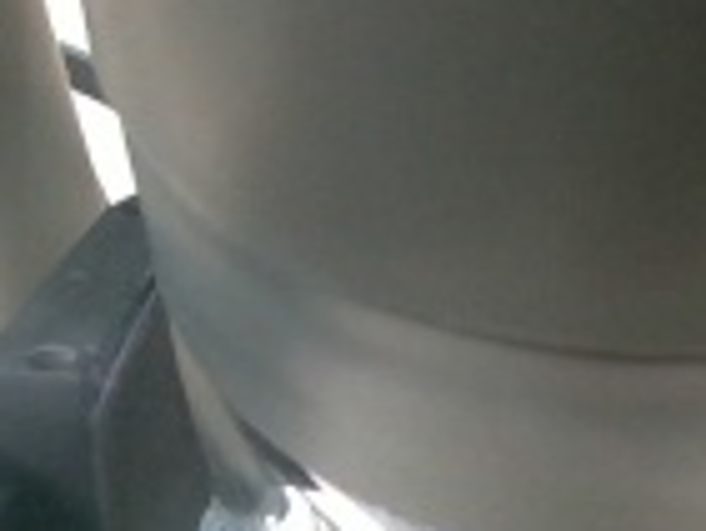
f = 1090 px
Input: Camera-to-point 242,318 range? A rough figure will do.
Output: About 61mm.
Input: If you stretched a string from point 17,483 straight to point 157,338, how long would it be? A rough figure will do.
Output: About 13mm.
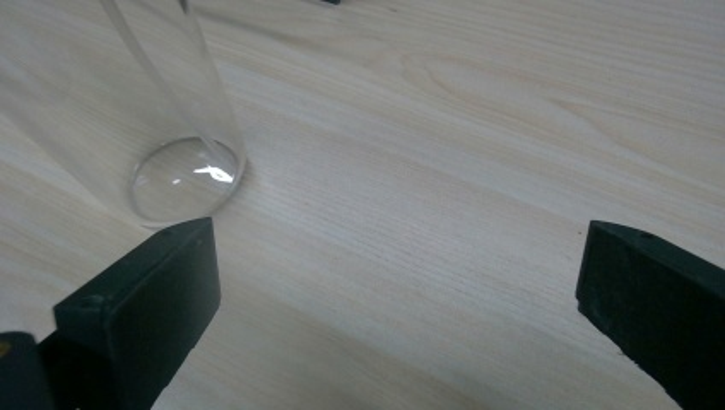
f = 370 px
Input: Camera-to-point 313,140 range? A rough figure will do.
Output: About 182mm.
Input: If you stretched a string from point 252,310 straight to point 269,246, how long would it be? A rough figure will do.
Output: About 26mm.
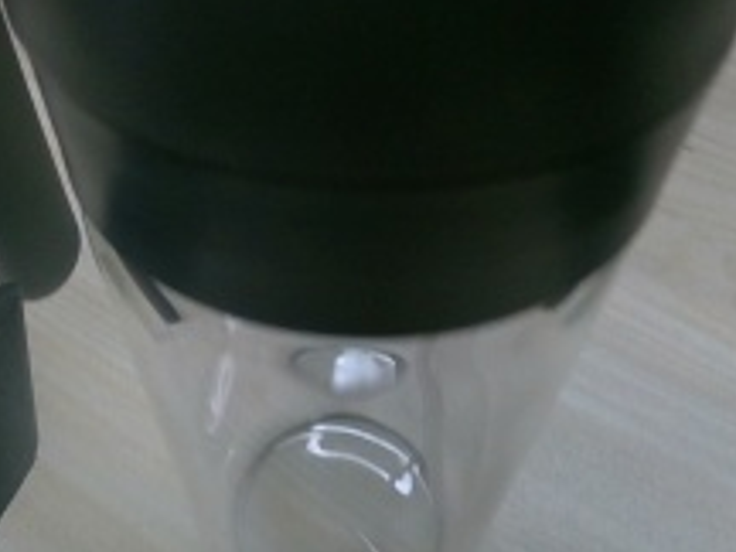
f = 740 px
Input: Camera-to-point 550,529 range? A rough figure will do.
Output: About 169mm.
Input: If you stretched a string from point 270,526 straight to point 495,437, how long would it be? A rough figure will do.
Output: About 57mm.
